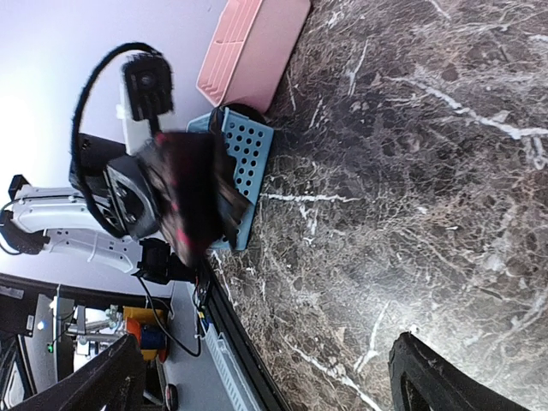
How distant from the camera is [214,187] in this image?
0.148 m

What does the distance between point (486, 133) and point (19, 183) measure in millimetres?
564

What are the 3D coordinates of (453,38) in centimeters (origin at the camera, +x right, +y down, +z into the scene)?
(15.4, -13.8, 17.9)

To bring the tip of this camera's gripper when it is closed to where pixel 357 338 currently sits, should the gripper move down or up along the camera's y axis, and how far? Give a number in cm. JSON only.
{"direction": "down", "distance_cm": 6.3}

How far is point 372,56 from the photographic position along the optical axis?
26.5 centimetres

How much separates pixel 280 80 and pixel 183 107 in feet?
1.191

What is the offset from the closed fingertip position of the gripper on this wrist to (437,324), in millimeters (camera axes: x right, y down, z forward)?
(117, 29, 73)

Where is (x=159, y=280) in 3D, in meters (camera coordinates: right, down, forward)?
(-0.219, 0.153, 0.564)

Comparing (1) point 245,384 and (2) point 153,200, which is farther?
(1) point 245,384

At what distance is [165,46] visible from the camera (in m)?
0.642

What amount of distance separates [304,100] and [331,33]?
0.333ft

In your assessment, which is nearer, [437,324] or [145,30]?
[437,324]

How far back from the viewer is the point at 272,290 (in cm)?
36.2

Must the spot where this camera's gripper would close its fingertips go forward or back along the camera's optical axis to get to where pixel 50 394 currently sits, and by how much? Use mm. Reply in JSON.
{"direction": "back", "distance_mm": 43}

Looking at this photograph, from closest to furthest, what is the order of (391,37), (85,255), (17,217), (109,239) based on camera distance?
(391,37), (17,217), (85,255), (109,239)

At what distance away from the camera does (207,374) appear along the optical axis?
49.8 centimetres

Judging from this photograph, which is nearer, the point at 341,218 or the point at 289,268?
the point at 341,218

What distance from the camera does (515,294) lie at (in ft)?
0.406

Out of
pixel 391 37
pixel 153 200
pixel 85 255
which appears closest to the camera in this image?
pixel 153 200

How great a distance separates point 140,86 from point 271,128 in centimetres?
25.0

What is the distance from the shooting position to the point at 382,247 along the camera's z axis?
22.6 cm

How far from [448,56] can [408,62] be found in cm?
4.3

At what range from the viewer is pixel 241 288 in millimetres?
439

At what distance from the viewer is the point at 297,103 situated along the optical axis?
387mm

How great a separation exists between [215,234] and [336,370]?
0.188 metres

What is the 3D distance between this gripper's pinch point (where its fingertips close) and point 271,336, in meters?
0.275

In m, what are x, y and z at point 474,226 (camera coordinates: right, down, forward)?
(0.136, 0.013, 0.158)
